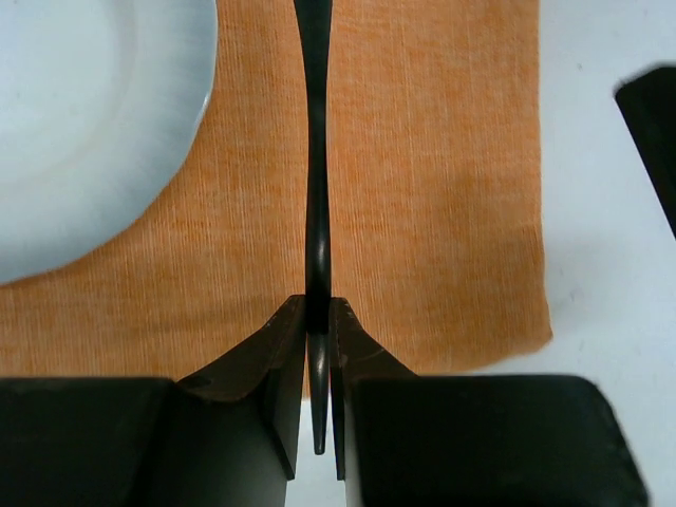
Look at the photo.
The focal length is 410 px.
<question>which one is more distant the surface at (162,264) or the surface at (174,47)</question>
<answer>the surface at (162,264)</answer>
<question>Could you work out the distance between the surface at (434,120) and the surface at (550,91)? Roughly is fine.</question>
<answer>82 mm</answer>
<question>Quick one: depth of the surface at (541,29)? Roughly is fine.</question>
<answer>226 mm</answer>
<question>Which of the surface at (200,17) and the surface at (434,120) is at the front, depth-wise?</question>
<answer>the surface at (200,17)</answer>
<question>How far does the camera sit from the surface at (603,134)? Roughly is fine.</question>
<answer>244 mm</answer>
